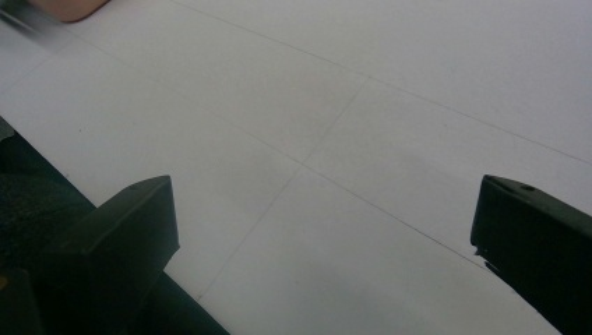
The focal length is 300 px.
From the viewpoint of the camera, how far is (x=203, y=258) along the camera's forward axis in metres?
0.19

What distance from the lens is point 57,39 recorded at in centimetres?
33.1

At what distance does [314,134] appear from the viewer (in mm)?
223

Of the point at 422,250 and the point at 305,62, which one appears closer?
the point at 422,250

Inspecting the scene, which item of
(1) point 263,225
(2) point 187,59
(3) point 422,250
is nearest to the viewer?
(3) point 422,250

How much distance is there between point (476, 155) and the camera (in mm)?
196

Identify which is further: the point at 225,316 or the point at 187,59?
the point at 187,59

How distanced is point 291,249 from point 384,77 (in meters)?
0.15

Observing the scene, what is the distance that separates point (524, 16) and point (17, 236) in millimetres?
413

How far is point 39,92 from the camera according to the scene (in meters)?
0.29

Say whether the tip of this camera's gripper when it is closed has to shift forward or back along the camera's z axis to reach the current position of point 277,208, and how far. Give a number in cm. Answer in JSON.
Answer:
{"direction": "forward", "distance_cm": 8.8}

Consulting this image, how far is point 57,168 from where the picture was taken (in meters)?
0.24

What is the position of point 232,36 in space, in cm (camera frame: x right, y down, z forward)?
(-6.0, -12.4, 28.8)

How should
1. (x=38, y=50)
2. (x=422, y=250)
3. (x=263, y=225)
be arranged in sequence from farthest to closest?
(x=38, y=50), (x=263, y=225), (x=422, y=250)

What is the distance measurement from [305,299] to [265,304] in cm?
2.3

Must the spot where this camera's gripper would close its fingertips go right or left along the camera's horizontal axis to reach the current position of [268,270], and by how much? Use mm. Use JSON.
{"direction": "left", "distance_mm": 25}

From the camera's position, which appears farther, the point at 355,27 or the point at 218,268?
the point at 355,27

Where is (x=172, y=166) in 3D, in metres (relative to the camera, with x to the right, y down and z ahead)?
(-0.093, 0.000, 0.229)

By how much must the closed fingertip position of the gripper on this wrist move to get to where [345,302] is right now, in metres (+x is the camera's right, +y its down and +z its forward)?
(0.019, 0.069, 0.056)

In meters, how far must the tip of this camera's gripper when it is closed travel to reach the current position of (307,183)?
0.09

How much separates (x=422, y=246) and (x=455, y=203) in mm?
35

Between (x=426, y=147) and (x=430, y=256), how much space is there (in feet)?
0.24

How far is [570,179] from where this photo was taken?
7.10 inches

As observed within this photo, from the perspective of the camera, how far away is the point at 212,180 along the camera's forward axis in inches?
8.59

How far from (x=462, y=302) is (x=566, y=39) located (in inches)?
8.47

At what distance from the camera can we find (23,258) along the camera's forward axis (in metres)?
0.19

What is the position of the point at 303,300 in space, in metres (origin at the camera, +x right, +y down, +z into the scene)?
(0.005, 0.076, 0.172)
